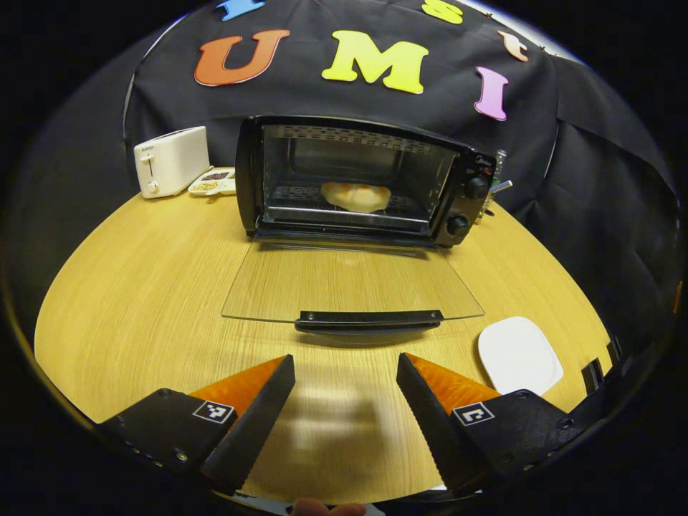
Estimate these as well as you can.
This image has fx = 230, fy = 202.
Q1. Give me the depth of pixel [295, 423]. Roughly is fine.
A1. Approx. 13 cm.

Q2. Guess how far pixel [177, 194] is from the lens. Roughly is fine.
A2. Approx. 38 cm.

Q3. Please give distance of pixel [475, 202] from pixel [340, 340]. Roughly is fine.
A3. Approx. 26 cm.

Q4. I'd like the distance from the camera to pixel [475, 202]. Roughly is fine.
A4. Approx. 26 cm.

